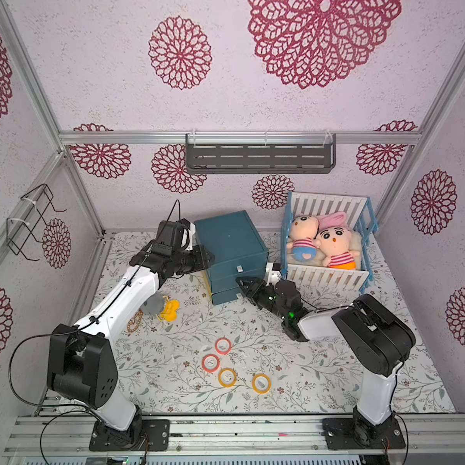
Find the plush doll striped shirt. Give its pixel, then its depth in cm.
(333, 243), 100.1 cm
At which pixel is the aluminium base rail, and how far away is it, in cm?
(40, 435), 70.7 cm
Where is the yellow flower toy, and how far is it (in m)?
(169, 313), 0.989 m
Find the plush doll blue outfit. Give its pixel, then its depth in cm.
(304, 229), 105.1 cm
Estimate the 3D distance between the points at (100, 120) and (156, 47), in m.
0.287
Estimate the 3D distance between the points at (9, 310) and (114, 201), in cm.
55.5
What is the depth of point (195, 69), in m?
0.815
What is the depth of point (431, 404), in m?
0.808
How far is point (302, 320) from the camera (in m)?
0.721
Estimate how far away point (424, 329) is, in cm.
97.0
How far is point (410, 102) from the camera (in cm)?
88.9
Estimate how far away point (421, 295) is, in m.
0.994
